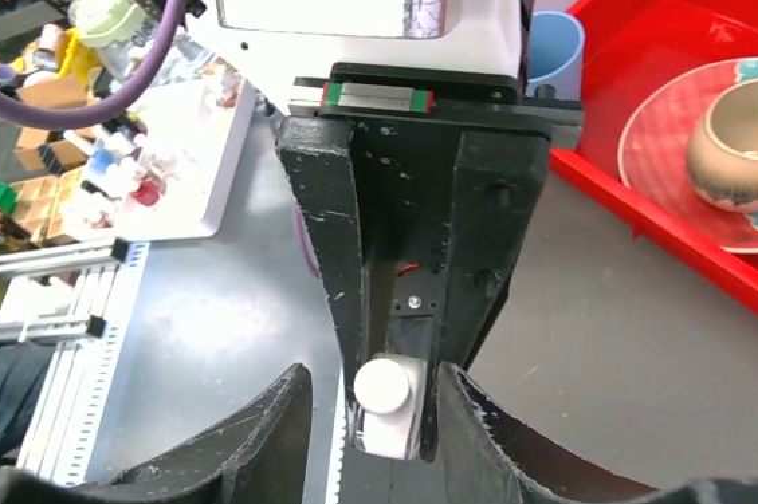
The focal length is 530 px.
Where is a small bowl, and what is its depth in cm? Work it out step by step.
Position in the image: (753, 145)
Edges: (751, 81), (751, 212)
Size in pixels = 212 - 81 = 131 px
True size: about 10.8 cm
Depth = focal length * true size / size in pixels = 530 * 10.8 / 131 = 43.7 cm
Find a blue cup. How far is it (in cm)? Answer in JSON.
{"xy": [556, 47], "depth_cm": 51.4}
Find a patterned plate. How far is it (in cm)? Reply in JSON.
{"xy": [654, 138], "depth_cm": 52.8}
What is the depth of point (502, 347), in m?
0.527
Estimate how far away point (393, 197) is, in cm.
16.8
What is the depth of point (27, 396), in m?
0.800
